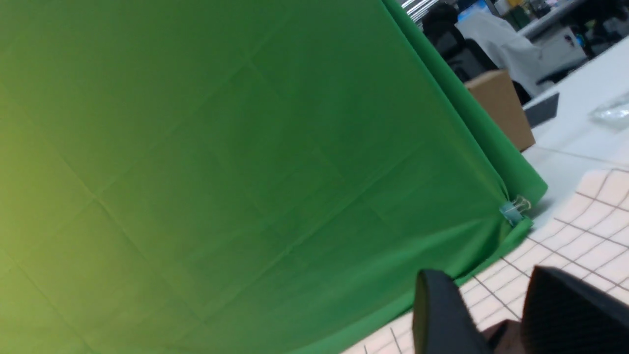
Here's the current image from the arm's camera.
Pixel (80, 165) — depth?
28.5 in
Now find how far pixel (235, 56) is from pixel (286, 117).
4.7 in
What's the distance to pixel (256, 238) from the camera position?
27.5 in
Is the separation between pixel (65, 288) and the camera under 20 in?
no
Pixel (234, 112) is how far from pixel (65, 288)?
16.6 in
Calculate the distance from pixel (80, 165) to pixel (233, 323).
14.0 in
